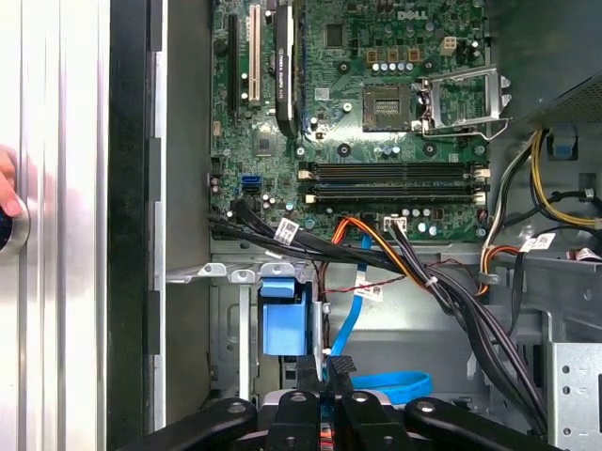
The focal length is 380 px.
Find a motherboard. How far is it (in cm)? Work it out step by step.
Pixel: (343, 113)
Edges: (213, 120), (483, 120)
Apparent size = 483 - 213 = 270 px
True size ~ 23.1 cm
Depth = focal length * true size / apparent size = 380 * 23.1 / 270 = 32.5 cm
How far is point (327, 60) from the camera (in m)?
0.34
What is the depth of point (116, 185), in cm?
18.0
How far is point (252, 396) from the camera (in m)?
0.20
